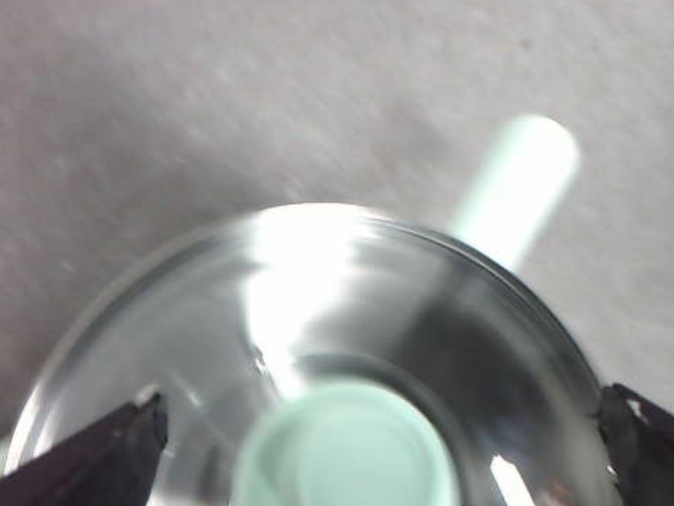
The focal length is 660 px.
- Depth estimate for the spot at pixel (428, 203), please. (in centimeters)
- Approximately 36.6 cm.
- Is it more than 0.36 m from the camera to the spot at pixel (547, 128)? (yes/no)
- No.
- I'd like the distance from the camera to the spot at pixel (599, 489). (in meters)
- Approximately 0.180 m.
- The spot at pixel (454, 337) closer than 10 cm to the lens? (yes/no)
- No.
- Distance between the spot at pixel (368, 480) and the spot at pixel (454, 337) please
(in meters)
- Approximately 0.062 m.
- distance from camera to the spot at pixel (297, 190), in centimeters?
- Approximately 36.1 cm.
